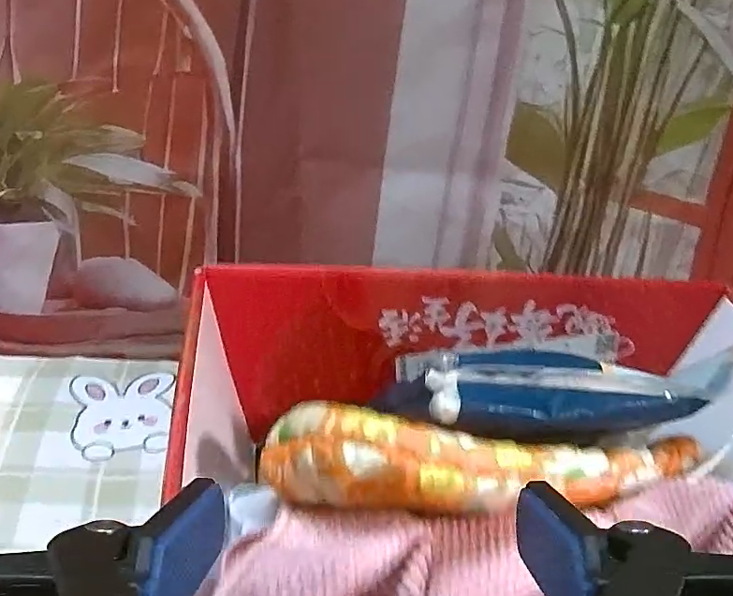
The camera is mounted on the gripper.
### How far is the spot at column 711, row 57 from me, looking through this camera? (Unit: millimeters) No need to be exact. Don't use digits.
Four hundred eighty-one millimetres.

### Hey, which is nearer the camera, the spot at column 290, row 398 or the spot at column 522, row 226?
The spot at column 290, row 398.

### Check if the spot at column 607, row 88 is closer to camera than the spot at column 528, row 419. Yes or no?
No.

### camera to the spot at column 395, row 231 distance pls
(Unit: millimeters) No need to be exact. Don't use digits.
Five hundred forty-six millimetres.

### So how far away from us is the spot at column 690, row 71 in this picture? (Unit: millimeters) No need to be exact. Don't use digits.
Four hundred eighty-six millimetres.

